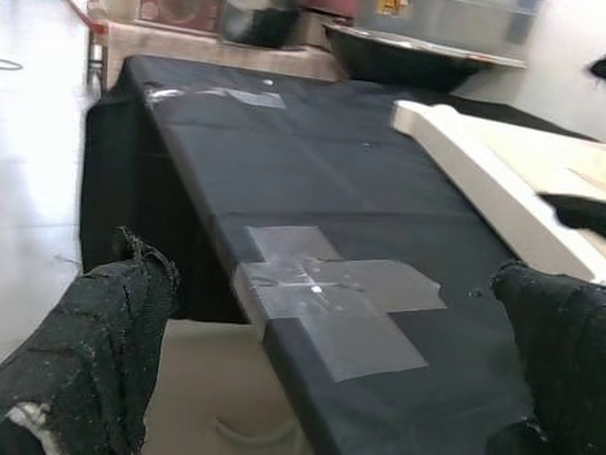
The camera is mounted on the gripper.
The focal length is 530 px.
Which of the point at (128, 363) and the point at (574, 178) is at the greater distance from the camera? Answer: point at (574, 178)
Which of the point at (250, 86) and the point at (409, 313) is at the greater distance from the camera? Answer: point at (250, 86)
Which of the point at (500, 240) and the point at (575, 173) is at the greater distance from the camera? Answer: point at (575, 173)
Distance of the point at (302, 346) from the lens? Answer in inches. Just the number. Answer: 10.7
What is the direct line distance between the point at (250, 86) and the point at (575, 173)? Answer in inches. Just the number. Answer: 18.0
The point at (302, 346) to the point at (128, 363), how far? Answer in inches. Just the number. Answer: 7.8
Compute the norm of the vector from the point at (409, 313) to the point at (574, 178). Answer in inches. Just the number. Answer: 16.0
